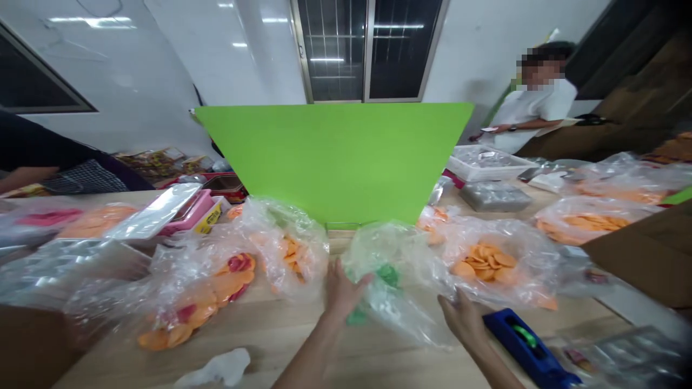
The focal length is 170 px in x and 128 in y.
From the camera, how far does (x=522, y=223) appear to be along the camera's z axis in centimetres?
59.3

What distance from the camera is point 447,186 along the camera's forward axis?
3.003 ft

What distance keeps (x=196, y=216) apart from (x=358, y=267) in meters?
0.737

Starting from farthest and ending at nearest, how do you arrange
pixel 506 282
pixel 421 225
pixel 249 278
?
pixel 421 225
pixel 249 278
pixel 506 282

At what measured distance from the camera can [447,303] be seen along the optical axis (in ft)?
1.089

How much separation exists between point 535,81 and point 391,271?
175.3cm

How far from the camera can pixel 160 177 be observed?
81.94 inches

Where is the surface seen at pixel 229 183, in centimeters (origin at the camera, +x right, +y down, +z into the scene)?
(-72.8, -7.9, 102.2)

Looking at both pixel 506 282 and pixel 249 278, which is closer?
pixel 506 282

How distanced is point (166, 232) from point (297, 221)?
570 mm

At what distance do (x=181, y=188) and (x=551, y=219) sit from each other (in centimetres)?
169.5

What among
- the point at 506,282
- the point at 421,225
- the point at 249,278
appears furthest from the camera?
the point at 421,225

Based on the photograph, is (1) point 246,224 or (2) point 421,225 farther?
(2) point 421,225

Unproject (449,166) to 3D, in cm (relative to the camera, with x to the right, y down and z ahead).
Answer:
(61.6, -22.2, 104.6)

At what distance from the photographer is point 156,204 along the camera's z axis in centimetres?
73.1

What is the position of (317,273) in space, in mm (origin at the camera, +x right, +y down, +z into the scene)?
(-89, 293, 468)

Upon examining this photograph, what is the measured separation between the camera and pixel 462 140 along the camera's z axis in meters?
1.813

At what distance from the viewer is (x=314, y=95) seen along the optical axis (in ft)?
5.255

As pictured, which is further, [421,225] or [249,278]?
[421,225]

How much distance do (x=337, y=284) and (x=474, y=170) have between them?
0.932 meters

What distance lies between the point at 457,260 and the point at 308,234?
0.457 meters

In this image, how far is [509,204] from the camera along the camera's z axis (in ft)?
2.651

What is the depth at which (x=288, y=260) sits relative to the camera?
1.933ft
